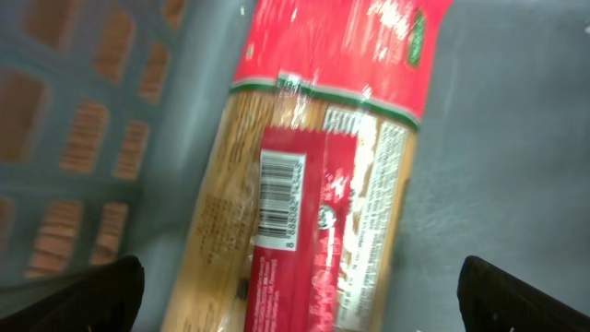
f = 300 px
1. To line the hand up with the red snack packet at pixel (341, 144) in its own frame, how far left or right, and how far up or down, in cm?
The sideways and vertical offset from the gripper's axis to the red snack packet at pixel (341, 144) is 1.7 cm right and 3.3 cm up.
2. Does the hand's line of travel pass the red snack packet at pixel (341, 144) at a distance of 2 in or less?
Yes.
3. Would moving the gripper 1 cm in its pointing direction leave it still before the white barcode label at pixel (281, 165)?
Yes.
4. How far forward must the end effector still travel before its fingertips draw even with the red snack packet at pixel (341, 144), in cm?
Estimated 2.8 cm.
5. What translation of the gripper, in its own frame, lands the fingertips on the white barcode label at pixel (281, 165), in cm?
It's 0.4 cm left, 2.6 cm up and 2.5 cm forward in the gripper's frame.
